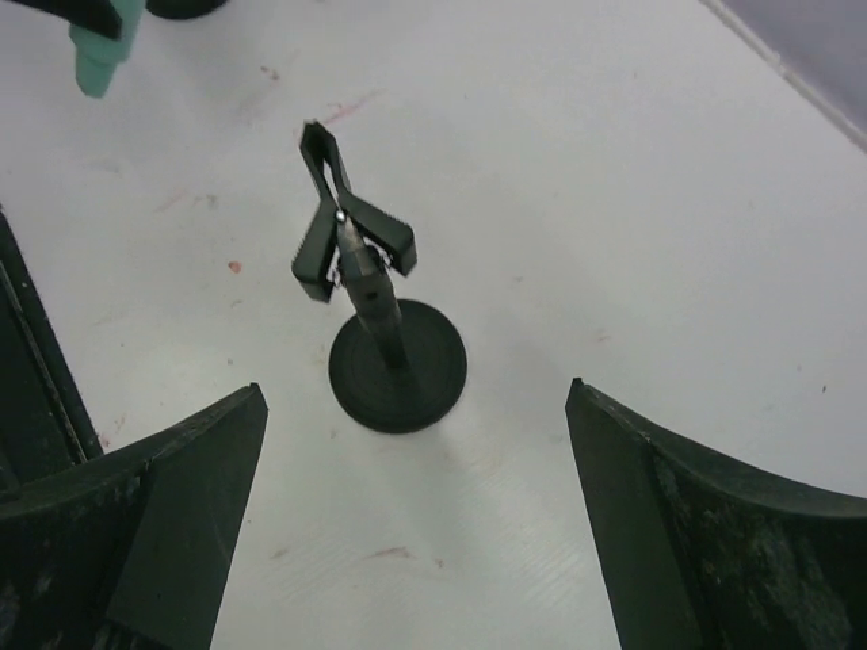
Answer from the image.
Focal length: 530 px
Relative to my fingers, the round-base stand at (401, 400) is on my left.
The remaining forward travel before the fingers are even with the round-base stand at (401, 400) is 143 mm.
